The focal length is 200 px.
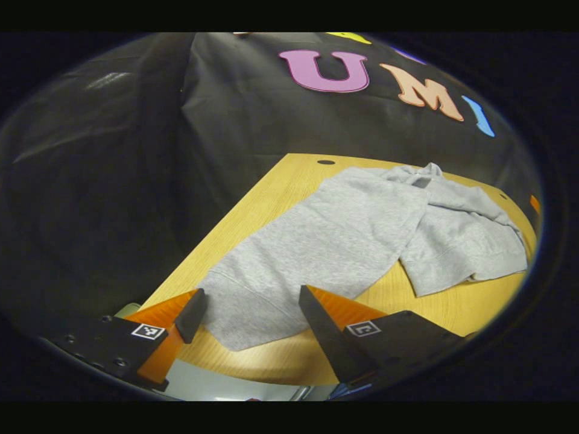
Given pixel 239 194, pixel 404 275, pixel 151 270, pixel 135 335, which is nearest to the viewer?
pixel 135 335

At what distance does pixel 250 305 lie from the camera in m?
0.140

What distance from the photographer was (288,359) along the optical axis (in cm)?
10.4

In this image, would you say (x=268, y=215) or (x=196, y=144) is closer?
(x=268, y=215)

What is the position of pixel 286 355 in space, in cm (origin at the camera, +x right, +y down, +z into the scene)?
(0.4, 11.4, 10.7)

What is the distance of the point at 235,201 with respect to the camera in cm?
84.1

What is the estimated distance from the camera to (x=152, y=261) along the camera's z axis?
516 millimetres

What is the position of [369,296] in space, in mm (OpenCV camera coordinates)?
(79, 82, 156)

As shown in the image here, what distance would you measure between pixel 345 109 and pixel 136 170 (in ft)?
2.439

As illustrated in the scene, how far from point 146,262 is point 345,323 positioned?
2.142 feet

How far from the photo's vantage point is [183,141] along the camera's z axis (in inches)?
23.14

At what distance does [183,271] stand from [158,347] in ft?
0.459

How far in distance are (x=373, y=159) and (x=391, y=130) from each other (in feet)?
0.570

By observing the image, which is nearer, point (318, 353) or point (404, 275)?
point (318, 353)

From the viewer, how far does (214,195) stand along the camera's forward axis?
2.606 ft

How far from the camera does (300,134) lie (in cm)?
69.1

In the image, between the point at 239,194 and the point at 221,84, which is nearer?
the point at 221,84

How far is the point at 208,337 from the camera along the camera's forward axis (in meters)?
0.114

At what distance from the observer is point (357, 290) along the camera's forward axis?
159mm

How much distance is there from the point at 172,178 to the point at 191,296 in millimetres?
601

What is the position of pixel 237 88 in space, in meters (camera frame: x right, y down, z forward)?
(-0.163, -0.560, 0.559)

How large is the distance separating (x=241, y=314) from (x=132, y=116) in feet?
1.903

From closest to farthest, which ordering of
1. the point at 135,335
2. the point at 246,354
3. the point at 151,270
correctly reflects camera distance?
the point at 135,335, the point at 246,354, the point at 151,270
